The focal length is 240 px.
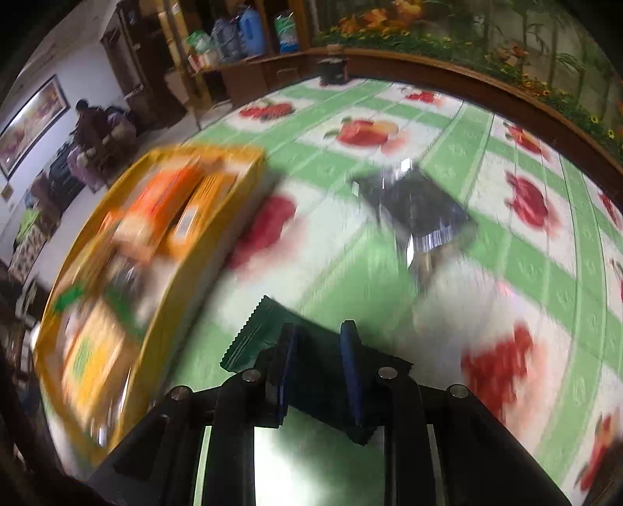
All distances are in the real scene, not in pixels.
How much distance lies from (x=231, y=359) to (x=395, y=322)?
0.335 ft

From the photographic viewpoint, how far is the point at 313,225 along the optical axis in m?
0.181

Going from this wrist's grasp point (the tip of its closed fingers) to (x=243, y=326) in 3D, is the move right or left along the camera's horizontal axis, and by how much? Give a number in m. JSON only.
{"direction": "left", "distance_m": 0.048}

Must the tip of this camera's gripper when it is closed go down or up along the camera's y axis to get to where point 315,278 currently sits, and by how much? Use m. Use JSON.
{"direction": "up", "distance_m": 0.030}

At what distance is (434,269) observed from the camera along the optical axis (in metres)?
0.147

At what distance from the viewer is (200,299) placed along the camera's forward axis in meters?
0.152

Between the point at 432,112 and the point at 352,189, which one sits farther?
the point at 432,112

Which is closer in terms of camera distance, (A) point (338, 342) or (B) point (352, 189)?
(A) point (338, 342)

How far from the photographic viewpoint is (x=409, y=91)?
0.330 metres

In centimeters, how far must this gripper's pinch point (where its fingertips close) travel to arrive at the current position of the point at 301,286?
3.7

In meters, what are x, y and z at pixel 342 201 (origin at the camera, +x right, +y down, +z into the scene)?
(0.020, -0.054, 0.190)

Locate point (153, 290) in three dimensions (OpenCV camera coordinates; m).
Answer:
(-0.135, 0.018, 0.163)

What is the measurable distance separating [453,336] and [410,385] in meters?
0.074

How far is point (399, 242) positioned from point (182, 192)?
0.599 feet

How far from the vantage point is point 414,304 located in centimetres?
13.8

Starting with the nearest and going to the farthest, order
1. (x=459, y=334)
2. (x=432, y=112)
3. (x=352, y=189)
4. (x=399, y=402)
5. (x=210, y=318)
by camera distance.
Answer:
(x=399, y=402) < (x=459, y=334) < (x=210, y=318) < (x=352, y=189) < (x=432, y=112)

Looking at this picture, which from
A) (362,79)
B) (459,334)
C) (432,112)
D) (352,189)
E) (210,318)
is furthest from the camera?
(362,79)

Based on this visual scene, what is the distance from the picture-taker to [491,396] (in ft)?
0.325

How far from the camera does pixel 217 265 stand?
164 millimetres

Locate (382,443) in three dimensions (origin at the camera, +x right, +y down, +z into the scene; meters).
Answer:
(0.034, 0.093, 0.099)

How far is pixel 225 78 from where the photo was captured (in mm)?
1114

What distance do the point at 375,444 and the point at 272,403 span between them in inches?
2.86

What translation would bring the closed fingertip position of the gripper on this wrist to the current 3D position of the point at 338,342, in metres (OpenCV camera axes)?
(0.010, 0.006, 0.003)

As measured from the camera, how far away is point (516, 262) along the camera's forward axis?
14.1 centimetres

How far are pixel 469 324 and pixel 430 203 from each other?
0.276 ft

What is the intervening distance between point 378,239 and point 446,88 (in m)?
1.022

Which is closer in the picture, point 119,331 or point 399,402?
point 399,402
